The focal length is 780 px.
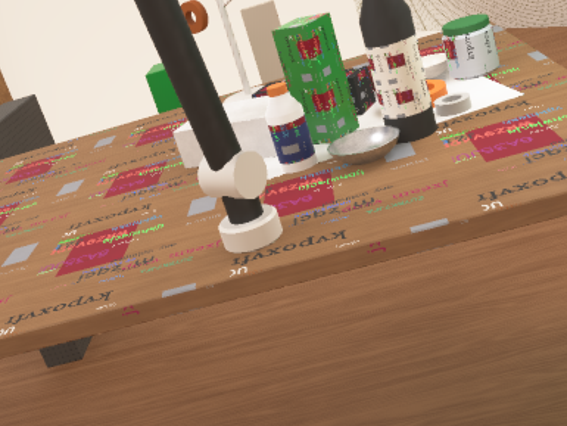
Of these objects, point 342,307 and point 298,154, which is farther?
point 342,307

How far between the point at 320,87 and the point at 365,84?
18.3 cm

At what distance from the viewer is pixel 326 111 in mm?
1258

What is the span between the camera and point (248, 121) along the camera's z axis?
1297 mm

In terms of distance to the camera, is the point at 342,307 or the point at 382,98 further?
the point at 342,307

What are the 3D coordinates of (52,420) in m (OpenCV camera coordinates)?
(-0.725, 0.651, 2.443)

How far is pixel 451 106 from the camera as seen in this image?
123.1 cm

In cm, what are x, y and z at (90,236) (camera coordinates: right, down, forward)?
(-29.9, 3.6, 120.9)

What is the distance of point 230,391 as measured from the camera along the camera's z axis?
2312 mm

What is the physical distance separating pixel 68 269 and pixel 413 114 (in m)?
0.548

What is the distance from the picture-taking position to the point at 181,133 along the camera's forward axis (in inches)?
53.64

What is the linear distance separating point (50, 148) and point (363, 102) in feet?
2.875

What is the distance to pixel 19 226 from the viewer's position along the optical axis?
137.0cm

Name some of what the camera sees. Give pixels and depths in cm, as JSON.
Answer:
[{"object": "bottle", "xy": [289, 130], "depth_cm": 117.8}, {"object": "box", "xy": [317, 75], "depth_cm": 123.5}]

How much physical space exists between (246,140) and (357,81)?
0.225m

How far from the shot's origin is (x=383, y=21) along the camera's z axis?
3.647 feet

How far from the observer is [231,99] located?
1.743 m
